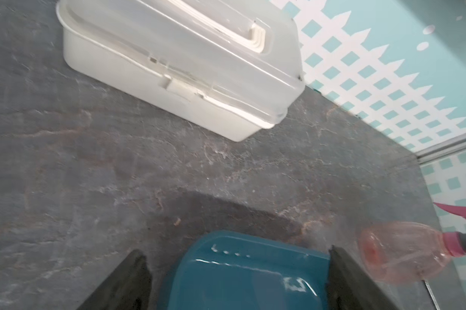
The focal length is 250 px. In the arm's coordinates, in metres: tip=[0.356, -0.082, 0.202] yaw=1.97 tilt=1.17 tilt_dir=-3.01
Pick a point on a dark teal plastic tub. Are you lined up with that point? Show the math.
Dark teal plastic tub: pixel (243, 291)
Where the gripper would land, going straight down: (118, 294)
Gap right in the picture: about 0.132 m
Gap up in the picture: about 0.006 m
Picture right, in the arm's axes = (cos(yaw), sin(yaw)) = (cos(1.97), sin(1.97)) = (-0.389, 0.921)
Picture up, in the arm's axes = (-sin(yaw), cos(yaw)) = (-0.921, -0.389)
Move = gap right * picture right + gap up * picture up = 0.132 * (-0.389, 0.921) + 0.006 * (-0.921, -0.389) = (-0.057, 0.119) m
Target = tip + move = (0.356, -0.082) + (-0.057, 0.119) = (0.299, 0.037) m
Length of the move = sqrt((-0.057)^2 + 0.119^2) = 0.132 m
Lined up (within 0.02 m)? 0.132 >= 0.02, so no
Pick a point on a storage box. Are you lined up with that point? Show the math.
Storage box: pixel (173, 32)
Where the gripper would land, going straight down: (118, 294)
Gap right in the picture: about -0.025 m (measured in the arm's xy plane; from this camera angle, the point appears right of the landing spot)
Gap up in the picture: about 0.187 m
Picture right, in the arm's axes = (cos(yaw), sin(yaw)) = (cos(1.97), sin(1.97)) = (-0.389, 0.921)
Picture up, in the arm's axes = (-sin(yaw), cos(yaw)) = (-0.921, -0.389)
Move = gap right * picture right + gap up * picture up = -0.025 * (-0.389, 0.921) + 0.187 * (-0.921, -0.389) = (-0.163, -0.096) m
Target = tip + move = (0.356, -0.082) + (-0.163, -0.096) = (0.193, -0.178) m
Length of the move = sqrt((-0.163)^2 + (-0.096)^2) = 0.189 m
Lined up (within 0.02 m)? 0.189 >= 0.02, so no
